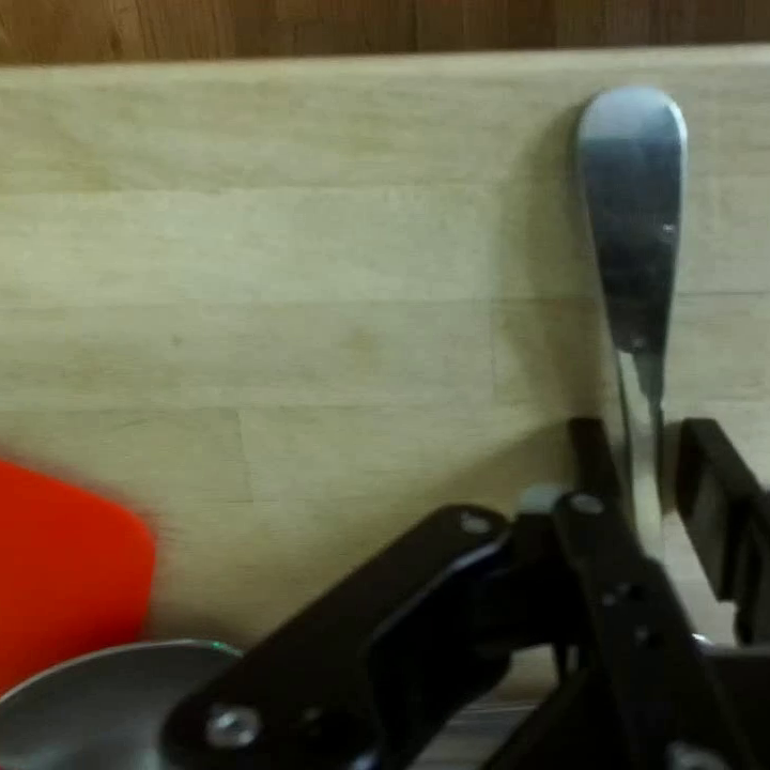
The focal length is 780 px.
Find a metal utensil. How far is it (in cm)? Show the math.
Position in the image: (635, 311)
Edge pixels: (631, 87), (631, 504)
Apparent span = 504 - 87 = 417 px
Physical span ≈ 8.6 cm
Depth = focal length · physical span / apparent span = 780 · 8.6 / 417 = 16.1 cm
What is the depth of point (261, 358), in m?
0.164
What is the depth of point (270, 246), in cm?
15.5
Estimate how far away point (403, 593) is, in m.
0.103
